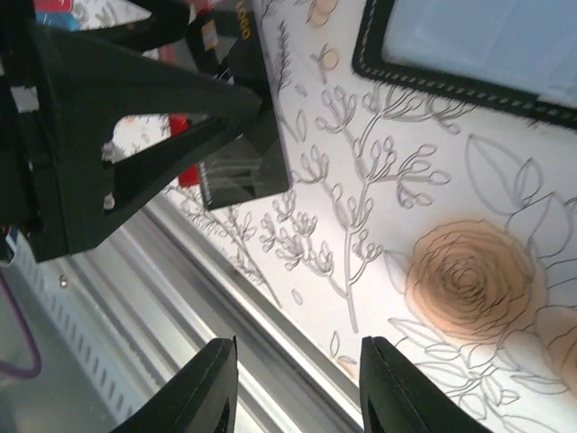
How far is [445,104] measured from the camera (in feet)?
0.383

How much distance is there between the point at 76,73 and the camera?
84 millimetres

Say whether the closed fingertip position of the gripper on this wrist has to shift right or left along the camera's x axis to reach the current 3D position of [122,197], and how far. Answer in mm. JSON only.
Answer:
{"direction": "left", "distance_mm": 58}

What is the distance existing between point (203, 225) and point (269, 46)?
88mm

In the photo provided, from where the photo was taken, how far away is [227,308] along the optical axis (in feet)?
0.618

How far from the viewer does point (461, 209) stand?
0.118 metres

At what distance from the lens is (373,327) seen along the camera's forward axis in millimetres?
141

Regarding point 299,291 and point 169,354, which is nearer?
point 299,291

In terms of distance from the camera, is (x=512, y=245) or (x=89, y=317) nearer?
(x=512, y=245)

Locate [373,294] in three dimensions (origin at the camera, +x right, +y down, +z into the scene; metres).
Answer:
(0.031, 0.028, 0.140)

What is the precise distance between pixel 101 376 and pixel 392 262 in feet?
0.761

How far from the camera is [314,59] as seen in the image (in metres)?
0.143

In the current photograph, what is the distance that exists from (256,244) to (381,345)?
96mm

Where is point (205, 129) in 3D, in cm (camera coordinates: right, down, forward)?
(-3.0, -3.1, 14.1)

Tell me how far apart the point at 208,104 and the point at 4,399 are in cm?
45.3

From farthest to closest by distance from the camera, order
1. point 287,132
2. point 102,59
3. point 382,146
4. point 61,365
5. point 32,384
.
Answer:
point 32,384, point 61,365, point 287,132, point 382,146, point 102,59

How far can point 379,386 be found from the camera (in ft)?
0.273

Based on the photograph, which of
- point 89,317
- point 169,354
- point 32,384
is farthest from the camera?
point 32,384

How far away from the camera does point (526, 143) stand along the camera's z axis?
0.106m

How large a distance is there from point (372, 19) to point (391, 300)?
9.4cm

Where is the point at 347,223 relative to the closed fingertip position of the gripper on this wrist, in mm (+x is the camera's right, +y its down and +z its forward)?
(18, -32, 48)

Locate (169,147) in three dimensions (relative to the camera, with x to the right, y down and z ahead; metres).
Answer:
(-0.042, -0.024, 0.137)

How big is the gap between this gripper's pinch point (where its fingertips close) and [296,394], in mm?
85

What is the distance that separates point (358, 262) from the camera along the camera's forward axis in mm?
142

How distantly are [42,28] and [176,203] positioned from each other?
0.400 feet

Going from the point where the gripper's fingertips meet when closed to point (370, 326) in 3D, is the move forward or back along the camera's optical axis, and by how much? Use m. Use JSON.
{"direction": "forward", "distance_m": 0.047}

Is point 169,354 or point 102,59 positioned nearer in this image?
point 102,59
